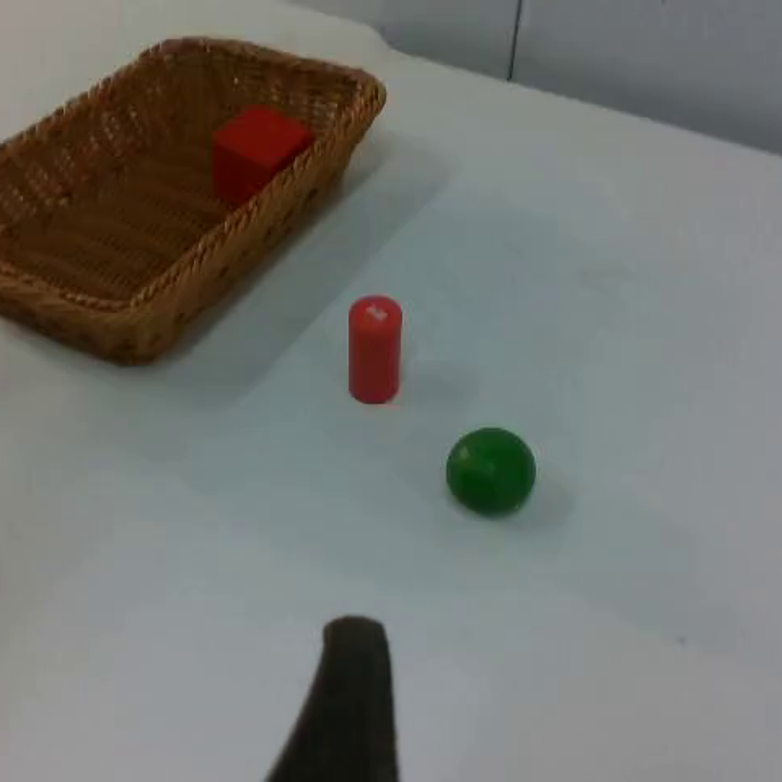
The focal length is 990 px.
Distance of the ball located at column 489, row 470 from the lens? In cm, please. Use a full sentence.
Measured from the camera, the ball located at column 489, row 470 is 48 centimeters away.
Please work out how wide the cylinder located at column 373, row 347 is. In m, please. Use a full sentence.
The cylinder located at column 373, row 347 is approximately 0.03 meters in width.
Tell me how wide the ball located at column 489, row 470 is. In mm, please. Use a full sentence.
Side to side, the width of the ball located at column 489, row 470 is about 43 millimeters.
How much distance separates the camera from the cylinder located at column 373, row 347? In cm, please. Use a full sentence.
The cylinder located at column 373, row 347 is at a depth of 53 centimeters.
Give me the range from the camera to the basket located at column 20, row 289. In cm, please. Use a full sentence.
The basket located at column 20, row 289 lies at roughly 55 centimeters from the camera.
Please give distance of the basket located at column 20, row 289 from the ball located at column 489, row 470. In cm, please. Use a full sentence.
The distance separating the basket located at column 20, row 289 and the ball located at column 489, row 470 is roughly 27 centimeters.
